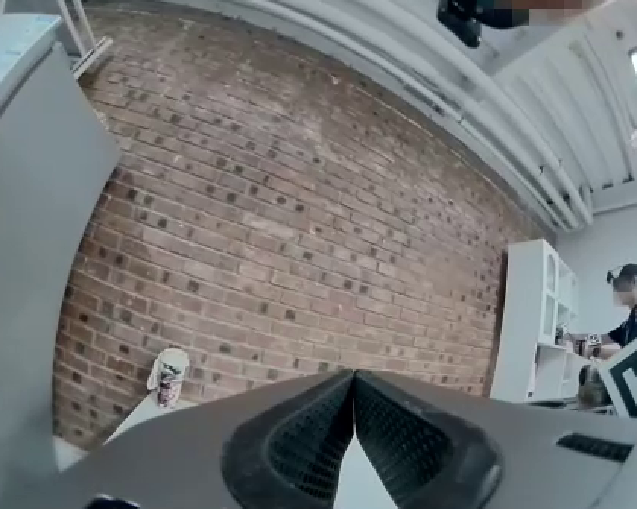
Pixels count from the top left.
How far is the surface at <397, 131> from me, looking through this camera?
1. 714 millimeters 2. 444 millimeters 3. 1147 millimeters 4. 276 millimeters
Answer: 3
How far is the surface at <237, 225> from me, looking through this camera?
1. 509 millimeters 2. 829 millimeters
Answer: 2
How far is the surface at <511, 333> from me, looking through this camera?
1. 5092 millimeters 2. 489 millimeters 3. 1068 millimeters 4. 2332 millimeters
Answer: 3
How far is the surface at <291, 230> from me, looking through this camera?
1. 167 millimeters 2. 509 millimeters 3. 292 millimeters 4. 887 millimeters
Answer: 4
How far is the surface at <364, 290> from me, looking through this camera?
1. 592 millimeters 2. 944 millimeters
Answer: 2
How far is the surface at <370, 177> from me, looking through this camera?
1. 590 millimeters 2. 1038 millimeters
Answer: 2
